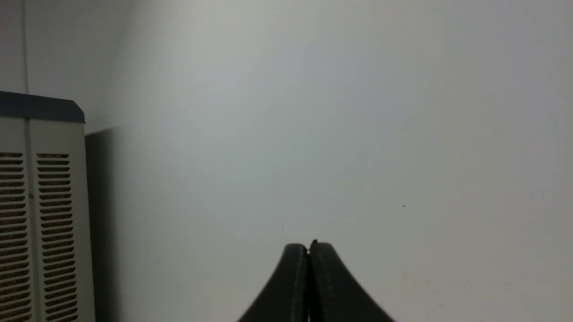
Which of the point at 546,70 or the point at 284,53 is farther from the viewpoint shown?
the point at 284,53

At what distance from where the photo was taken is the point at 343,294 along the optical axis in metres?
0.087

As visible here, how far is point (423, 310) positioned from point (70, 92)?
4.325ft

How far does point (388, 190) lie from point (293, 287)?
25.80 inches

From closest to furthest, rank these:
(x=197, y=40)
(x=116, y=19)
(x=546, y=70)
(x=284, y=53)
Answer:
(x=546, y=70) → (x=284, y=53) → (x=197, y=40) → (x=116, y=19)

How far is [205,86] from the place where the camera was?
1.003 metres

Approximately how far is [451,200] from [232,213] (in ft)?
1.626

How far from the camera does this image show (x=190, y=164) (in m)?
1.038

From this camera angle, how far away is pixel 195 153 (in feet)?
3.358

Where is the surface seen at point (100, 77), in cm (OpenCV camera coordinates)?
(-61.2, -28.6, 128.5)

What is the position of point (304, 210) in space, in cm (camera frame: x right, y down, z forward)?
(1.8, 8.7, 82.9)

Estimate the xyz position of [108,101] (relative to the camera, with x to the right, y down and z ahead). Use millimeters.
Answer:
(-580, -207, 1265)

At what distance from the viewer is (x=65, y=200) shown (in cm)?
117.9

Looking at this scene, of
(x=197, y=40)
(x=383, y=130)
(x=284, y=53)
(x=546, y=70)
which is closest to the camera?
(x=546, y=70)

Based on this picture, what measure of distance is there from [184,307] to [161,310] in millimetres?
97

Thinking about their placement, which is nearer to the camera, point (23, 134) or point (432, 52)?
point (432, 52)

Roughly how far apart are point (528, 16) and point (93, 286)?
50.83 inches

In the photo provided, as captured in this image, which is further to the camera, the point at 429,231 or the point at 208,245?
the point at 208,245

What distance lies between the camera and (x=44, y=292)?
111.3cm

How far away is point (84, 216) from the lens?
4.025ft

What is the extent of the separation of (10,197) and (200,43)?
634 millimetres

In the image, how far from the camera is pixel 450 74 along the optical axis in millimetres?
663

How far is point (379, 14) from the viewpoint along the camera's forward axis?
0.735 meters
